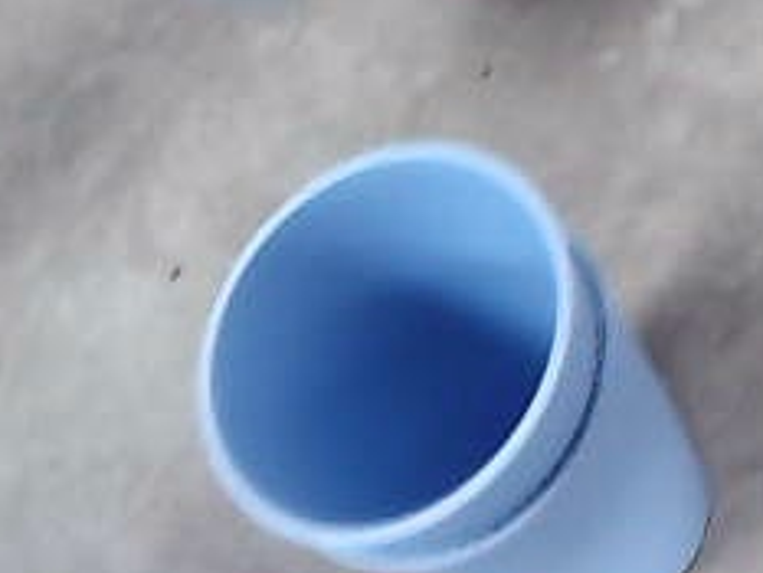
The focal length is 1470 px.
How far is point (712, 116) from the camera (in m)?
0.43
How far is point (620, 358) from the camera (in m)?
0.31
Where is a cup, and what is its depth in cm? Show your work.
Pixel: (433, 397)
Edge pixels: (211, 320), (668, 403)
Apparent size = √((668 - 211)² + (403 - 320)²) = 464 px
Real size ≈ 10.5 cm
Depth = focal length · real size / apparent size = 1470 · 10.5 / 464 = 33.3 cm
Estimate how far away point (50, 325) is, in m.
0.50
